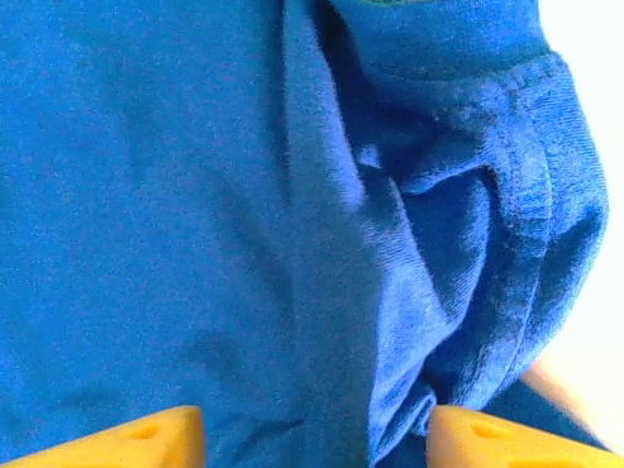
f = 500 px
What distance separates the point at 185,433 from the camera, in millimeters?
80 mm
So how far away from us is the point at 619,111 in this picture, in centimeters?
12.1 cm
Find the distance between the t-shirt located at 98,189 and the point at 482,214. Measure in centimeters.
13.1 cm
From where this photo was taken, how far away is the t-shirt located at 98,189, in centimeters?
17.6 cm
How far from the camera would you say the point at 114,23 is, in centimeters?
17.2 cm
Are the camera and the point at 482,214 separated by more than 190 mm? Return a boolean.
false
